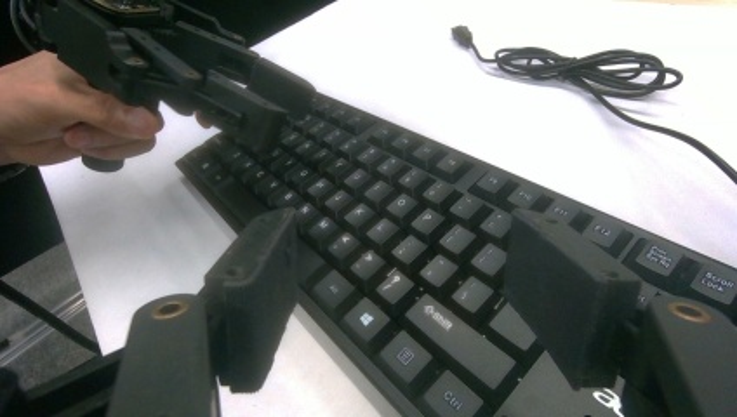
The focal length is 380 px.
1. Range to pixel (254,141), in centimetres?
19.4
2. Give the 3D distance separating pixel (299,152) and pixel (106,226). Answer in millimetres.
165
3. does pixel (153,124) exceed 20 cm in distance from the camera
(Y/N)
Y
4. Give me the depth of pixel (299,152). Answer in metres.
0.264
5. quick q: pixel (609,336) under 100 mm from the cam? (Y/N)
Y
